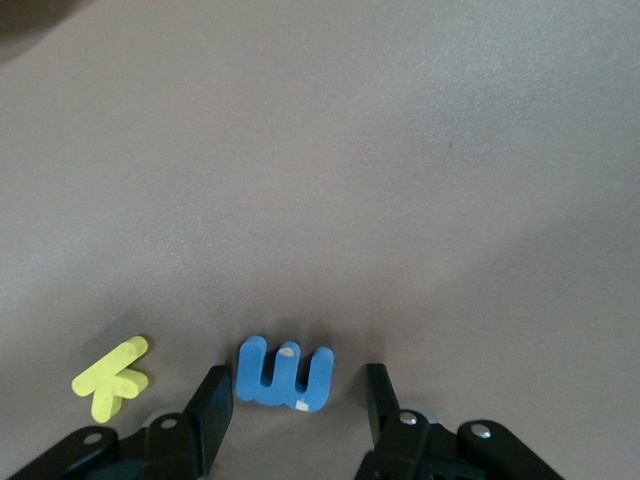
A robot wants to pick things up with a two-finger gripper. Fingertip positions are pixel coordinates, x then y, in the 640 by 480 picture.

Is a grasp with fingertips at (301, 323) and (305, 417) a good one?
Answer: Yes

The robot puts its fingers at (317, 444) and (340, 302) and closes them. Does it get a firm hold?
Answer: Yes

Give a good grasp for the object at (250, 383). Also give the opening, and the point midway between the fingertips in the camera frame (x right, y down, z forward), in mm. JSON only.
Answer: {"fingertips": [[282, 422], [294, 315]], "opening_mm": 45, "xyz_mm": [-14, 51, 154]}

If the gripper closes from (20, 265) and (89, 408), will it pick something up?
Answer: No

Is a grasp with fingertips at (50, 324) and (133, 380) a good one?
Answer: No

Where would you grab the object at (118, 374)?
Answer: [[93, 332], [157, 415]]

